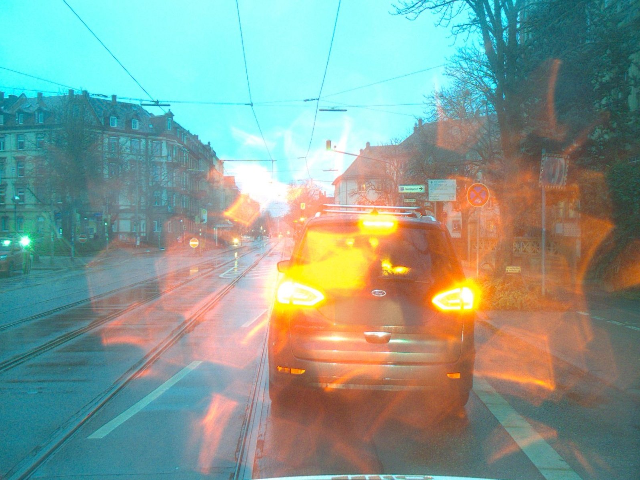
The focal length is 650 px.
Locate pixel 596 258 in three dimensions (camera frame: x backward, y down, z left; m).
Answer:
(-16.95, 0.48, -7.39)

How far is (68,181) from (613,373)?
178ft

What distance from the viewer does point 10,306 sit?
15.0 meters

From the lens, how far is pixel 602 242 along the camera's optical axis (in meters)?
16.5

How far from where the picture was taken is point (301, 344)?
205 inches

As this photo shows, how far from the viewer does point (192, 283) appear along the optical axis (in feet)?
154

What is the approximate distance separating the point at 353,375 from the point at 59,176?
185 ft

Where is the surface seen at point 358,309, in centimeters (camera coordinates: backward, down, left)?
(-514, 52, -31)

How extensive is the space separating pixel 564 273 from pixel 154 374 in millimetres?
15615

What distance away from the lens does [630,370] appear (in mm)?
7656

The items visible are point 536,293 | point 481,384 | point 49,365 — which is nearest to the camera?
point 481,384

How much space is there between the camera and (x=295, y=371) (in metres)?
4.92

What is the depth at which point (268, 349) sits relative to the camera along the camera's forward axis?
516cm

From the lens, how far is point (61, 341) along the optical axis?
955 centimetres

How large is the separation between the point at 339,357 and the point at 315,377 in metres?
0.25

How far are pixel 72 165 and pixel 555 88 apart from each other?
2038 inches

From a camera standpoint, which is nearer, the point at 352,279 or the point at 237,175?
the point at 352,279

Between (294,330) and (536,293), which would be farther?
(536,293)

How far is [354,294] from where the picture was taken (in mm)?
5128

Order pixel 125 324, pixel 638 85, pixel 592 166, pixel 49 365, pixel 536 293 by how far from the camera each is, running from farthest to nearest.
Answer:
pixel 638 85 > pixel 592 166 > pixel 536 293 > pixel 125 324 > pixel 49 365

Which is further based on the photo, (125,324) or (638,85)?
(638,85)

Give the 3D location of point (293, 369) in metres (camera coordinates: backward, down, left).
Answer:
(-5.27, 1.00, 0.22)

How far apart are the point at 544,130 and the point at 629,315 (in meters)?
7.71
